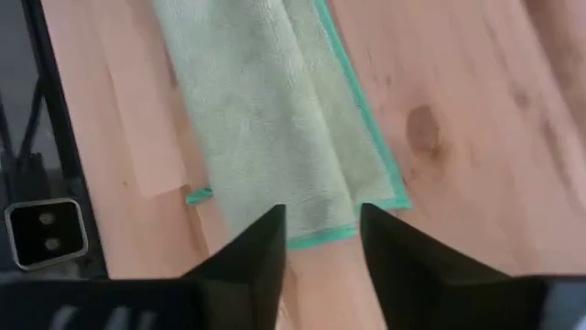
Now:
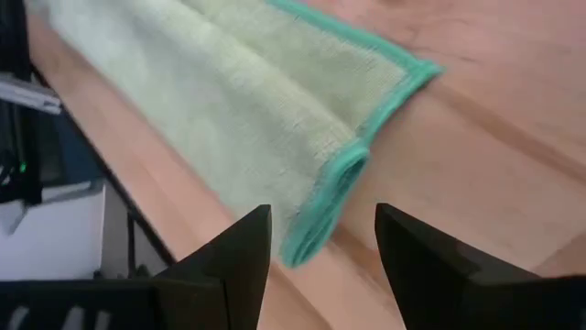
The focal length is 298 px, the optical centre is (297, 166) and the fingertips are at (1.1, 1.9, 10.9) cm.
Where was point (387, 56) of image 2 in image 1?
[391, 177]
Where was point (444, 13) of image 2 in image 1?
[433, 181]
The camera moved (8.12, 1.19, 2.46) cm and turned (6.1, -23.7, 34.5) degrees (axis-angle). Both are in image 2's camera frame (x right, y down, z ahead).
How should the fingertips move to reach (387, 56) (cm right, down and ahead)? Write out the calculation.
Match in image 1: (391, 177)
Lens distortion: small
Without the rotation = (391, 177) rotated by (-6.1, 23.7, -34.5) degrees = (545, 102)
Parallax in x = 545 − 387 = 158 px
Pixels from centre = 545 − 297 = 248 px
Depth = (focal length × move right − pixels from centre × move ahead) ÷ parallax = (298 × 8.12 − 248 × 2.46) ÷ 158 = (2419.76 − 610.08) ÷ 158 = 1809.68 ÷ 158 = 11.5 cm
Right of the camera = (x − centre x) × depth ÷ focal length = (387 − 297) × 11.5 ÷ 298 = 3.5 cm
Down from the camera = (y − centre y) × depth ÷ focal length = (56 − 166) × 11.5 ÷ 298 = -4.2 cm
Offset = (right, down, depth) − fingertips = (3.5, -4.2, 11.5) − (1.1, 1.9, 10.9) = (2.4, -6.1, 0.6) cm
Would the fingertips close on that exact spot? no
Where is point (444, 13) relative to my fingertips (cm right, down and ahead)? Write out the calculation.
Match in image 1: (433, 181)
Lens distortion: small
Without the rotation = (433, 181) rotated by (-6.1, 23.7, -34.5) degrees = (607, 70)
Parallax in x = 607 − 444 = 163 px
Pixels from centre = 607 − 297 = 310 px
Depth = (focal length × move right − pixels from centre × move ahead) ÷ parallax = (298 × 8.12 − 310 × 2.46) ÷ 163 = (2419.76 − 762.6) ÷ 163 = 1657.16 ÷ 163 = 10.2 cm
Right of the camera = (x − centre x) × depth ÷ focal length = (444 − 297) × 10.2 ÷ 298 = 5.0 cm
Down from the camera = (y − centre y) × depth ÷ focal length = (13 − 166) × 10.2 ÷ 298 = -5.2 cm
Offset = (right, down, depth) − fingertips = (5.0, -5.2, 10.2) − (1.1, 1.9, 10.9) = (3.9, -7.1, -0.7) cm
Would the fingertips close on that exact spot? no
